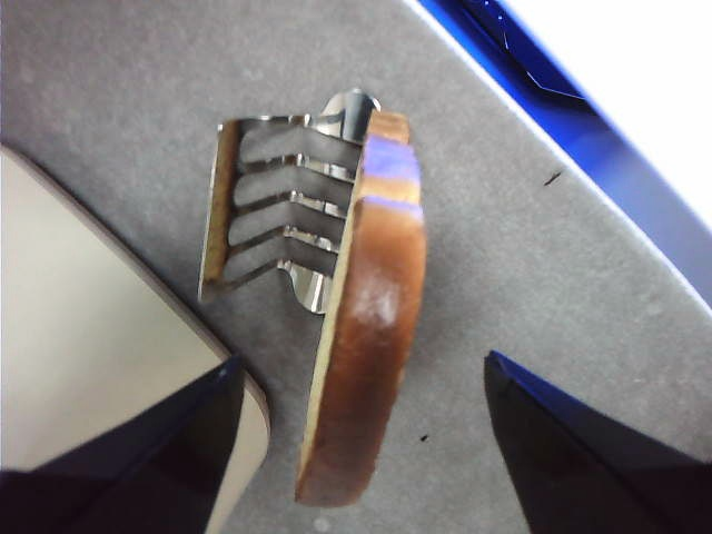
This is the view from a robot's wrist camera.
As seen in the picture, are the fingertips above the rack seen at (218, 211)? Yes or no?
No.

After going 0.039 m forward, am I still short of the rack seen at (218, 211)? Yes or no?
Yes.

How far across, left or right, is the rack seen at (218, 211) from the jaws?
6 cm to the left to line up with the rack seen at (218, 211).

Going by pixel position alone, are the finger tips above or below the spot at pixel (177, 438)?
The finger tips appear above the spot at pixel (177, 438) in the shot.

